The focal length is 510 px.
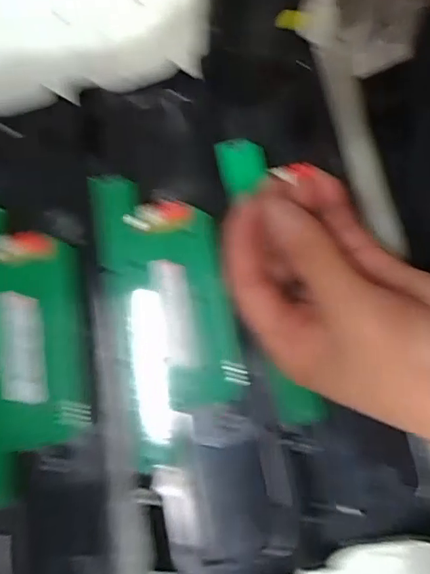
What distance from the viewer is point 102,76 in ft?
0.890

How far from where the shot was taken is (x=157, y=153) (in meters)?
0.278

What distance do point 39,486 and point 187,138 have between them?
0.185 metres

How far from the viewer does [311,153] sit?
0.904 feet

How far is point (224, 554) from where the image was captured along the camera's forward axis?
0.249m

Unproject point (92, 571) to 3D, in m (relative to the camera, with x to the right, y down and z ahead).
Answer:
(-0.053, 0.117, 0.255)

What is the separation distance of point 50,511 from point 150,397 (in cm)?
6.6

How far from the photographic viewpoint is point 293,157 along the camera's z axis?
0.276 meters

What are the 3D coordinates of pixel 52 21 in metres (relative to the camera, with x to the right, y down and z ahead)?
(-0.098, -0.161, 0.278)

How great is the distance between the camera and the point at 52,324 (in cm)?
26.2

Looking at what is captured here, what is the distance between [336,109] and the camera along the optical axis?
0.273 m

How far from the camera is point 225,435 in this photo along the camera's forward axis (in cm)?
25.6

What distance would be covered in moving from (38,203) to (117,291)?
6.6cm

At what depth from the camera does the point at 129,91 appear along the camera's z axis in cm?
27.1

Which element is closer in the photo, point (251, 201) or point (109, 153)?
point (251, 201)

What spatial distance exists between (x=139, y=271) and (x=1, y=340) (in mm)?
74

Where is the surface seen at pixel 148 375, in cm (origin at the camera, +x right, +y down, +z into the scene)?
(-3.2, 3.7, 25.6)

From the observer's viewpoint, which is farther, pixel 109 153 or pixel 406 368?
pixel 109 153

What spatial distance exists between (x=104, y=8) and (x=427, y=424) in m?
0.269

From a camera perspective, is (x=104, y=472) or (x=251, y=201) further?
(x=104, y=472)

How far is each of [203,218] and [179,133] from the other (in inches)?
2.23
